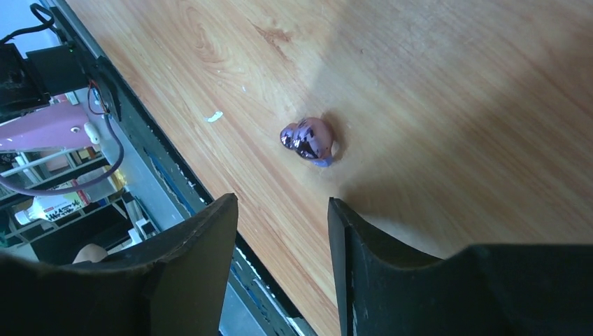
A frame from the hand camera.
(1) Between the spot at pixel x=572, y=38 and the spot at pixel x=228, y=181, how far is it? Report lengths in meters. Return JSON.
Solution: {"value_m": 0.224}
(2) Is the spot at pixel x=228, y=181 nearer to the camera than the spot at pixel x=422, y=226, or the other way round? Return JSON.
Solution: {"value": "spot at pixel x=422, y=226"}
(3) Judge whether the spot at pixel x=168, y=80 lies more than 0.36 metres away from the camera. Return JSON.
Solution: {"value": false}
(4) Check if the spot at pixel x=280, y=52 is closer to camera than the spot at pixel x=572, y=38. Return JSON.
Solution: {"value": false}
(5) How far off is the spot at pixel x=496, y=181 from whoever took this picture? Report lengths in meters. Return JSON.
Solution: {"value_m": 0.090}
